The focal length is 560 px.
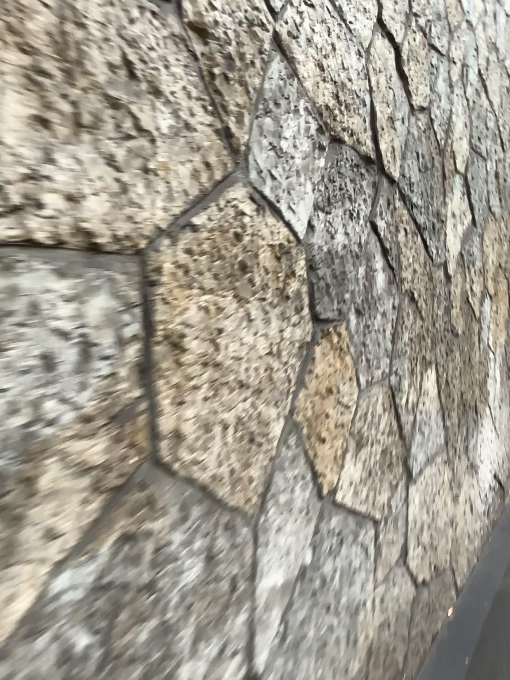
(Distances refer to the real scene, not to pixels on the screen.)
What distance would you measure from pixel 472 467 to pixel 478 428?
0.62 feet

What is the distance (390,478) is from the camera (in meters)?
1.79

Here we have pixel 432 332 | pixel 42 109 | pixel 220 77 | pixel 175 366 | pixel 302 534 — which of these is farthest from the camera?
pixel 432 332

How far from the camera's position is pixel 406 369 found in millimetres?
1889

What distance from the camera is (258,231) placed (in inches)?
44.3

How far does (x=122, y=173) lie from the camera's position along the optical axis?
819mm

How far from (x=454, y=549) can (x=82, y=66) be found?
245cm

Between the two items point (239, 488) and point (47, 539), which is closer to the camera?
point (47, 539)

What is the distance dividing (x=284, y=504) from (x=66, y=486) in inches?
24.2

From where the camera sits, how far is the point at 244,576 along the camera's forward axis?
3.59 feet

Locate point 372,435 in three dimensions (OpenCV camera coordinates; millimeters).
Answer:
(346, 302, 1652)

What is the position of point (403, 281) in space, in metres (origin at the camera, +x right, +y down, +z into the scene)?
(0.50, -0.17, 1.87)

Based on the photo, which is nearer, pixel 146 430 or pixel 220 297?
pixel 146 430

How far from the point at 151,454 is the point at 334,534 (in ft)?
2.50

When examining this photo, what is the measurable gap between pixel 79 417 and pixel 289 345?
1.90 feet

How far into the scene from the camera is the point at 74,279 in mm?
743

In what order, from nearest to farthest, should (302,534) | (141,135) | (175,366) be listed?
1. (141,135)
2. (175,366)
3. (302,534)

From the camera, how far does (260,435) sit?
1.15 meters

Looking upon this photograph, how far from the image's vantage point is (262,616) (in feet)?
3.80

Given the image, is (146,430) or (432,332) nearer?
(146,430)

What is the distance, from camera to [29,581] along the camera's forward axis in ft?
2.28

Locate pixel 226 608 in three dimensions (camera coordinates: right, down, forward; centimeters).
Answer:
(-5, 51, 104)

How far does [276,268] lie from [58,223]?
56 centimetres
